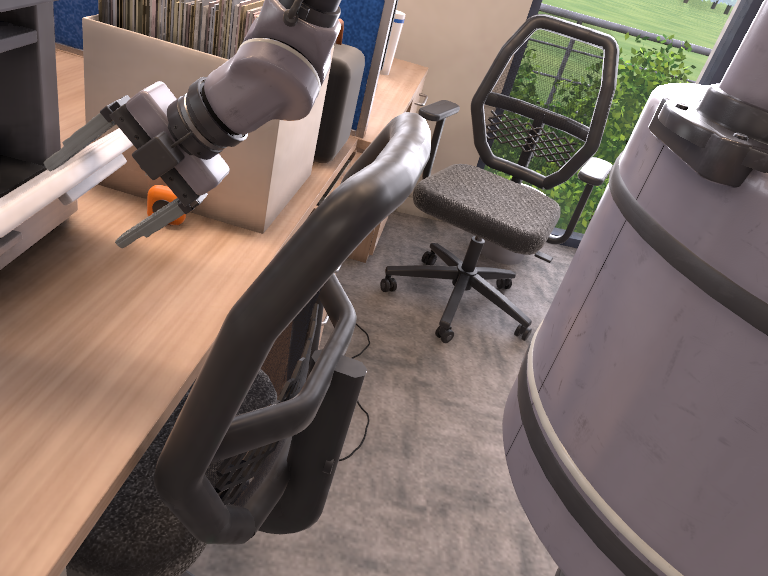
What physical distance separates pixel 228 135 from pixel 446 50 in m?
2.206

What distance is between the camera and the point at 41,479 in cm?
56.7

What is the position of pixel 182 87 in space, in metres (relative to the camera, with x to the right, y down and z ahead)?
(-0.310, -0.309, 0.928)

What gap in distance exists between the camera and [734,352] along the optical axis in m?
0.269

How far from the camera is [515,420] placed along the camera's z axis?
43.5 cm

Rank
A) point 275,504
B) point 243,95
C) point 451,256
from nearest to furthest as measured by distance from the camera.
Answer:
point 243,95 < point 275,504 < point 451,256

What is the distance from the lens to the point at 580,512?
352 mm

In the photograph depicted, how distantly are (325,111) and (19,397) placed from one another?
837mm

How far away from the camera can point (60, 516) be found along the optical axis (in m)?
0.542

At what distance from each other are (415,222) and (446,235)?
0.541 feet

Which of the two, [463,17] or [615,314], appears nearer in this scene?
[615,314]

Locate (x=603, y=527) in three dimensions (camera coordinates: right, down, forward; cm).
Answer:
(12.3, 13.5, 33.9)

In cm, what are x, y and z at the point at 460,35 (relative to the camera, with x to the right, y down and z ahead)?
(32.1, -106.1, 253.1)

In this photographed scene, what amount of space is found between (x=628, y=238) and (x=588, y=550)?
0.182m

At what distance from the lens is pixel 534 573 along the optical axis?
4.784 feet

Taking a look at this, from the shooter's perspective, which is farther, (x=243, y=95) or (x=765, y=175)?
(x=243, y=95)

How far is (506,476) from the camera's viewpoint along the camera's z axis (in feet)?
5.565

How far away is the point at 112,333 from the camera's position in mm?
750

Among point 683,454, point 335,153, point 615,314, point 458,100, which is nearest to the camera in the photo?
point 683,454

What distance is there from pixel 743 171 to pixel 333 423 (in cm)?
66.6

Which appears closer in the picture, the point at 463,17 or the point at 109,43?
the point at 109,43

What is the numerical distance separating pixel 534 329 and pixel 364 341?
73.1 centimetres

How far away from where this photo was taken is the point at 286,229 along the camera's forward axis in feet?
3.506
